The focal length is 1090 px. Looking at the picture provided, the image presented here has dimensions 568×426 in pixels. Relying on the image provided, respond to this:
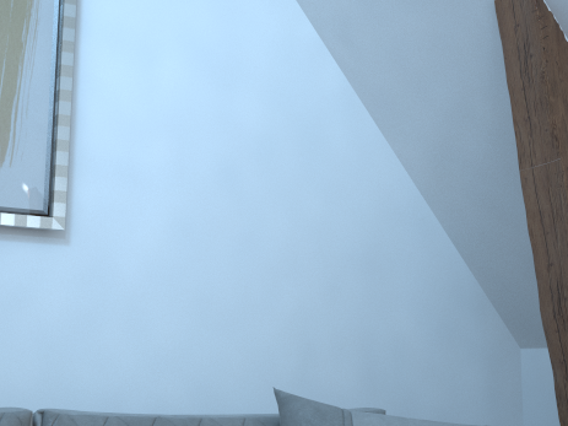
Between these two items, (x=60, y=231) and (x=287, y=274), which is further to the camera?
(x=287, y=274)

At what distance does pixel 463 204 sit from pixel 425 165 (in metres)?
0.18

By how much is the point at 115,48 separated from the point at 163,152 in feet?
1.12

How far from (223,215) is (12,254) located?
0.67 meters

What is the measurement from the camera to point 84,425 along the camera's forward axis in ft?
7.78

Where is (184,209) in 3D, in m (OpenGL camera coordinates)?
(-0.30, 0.01, -3.25)

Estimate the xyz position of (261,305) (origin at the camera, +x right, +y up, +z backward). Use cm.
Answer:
(-7, -28, -335)

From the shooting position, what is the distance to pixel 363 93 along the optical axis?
11.9ft

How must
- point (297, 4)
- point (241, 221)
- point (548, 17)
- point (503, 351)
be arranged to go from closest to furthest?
point (548, 17) → point (241, 221) → point (297, 4) → point (503, 351)

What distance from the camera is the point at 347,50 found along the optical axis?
3.54m

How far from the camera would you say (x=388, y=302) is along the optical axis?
3.61m

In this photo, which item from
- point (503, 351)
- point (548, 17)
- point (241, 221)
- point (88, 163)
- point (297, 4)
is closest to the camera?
point (548, 17)

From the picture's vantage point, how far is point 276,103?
11.4 feet

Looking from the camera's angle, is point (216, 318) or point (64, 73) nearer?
point (64, 73)

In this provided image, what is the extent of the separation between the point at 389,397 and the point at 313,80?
3.46 feet

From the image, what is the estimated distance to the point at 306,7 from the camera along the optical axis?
355cm

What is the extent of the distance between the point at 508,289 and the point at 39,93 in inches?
67.8

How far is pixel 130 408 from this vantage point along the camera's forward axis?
3080 mm

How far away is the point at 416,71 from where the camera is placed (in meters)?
3.38

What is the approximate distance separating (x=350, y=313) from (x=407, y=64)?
816 millimetres

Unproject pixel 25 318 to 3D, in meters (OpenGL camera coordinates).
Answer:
(-0.70, -0.28, -2.95)

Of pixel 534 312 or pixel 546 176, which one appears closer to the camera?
pixel 546 176

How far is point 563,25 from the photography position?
114 inches
